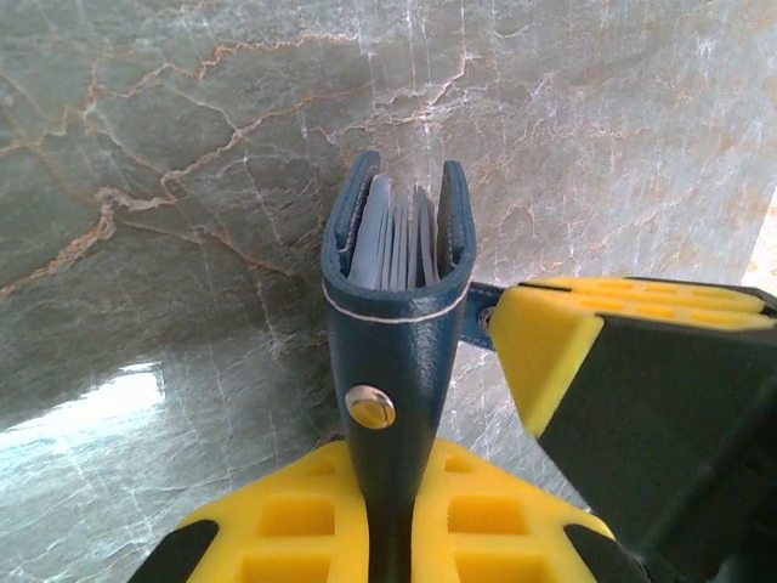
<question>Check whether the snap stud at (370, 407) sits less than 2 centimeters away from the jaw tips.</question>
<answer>no</answer>
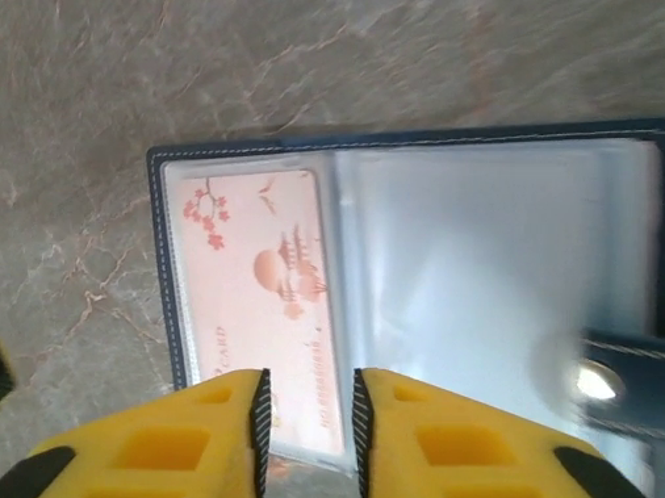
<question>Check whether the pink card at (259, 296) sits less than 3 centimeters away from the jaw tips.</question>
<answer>no</answer>
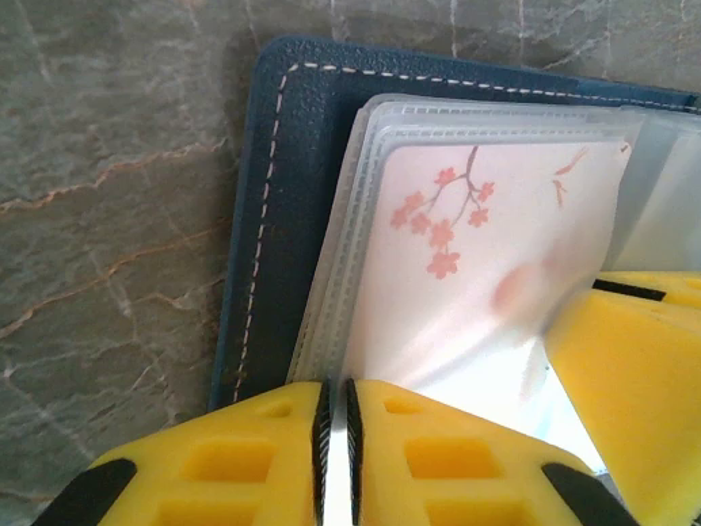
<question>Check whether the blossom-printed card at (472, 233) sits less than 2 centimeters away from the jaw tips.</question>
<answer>no</answer>
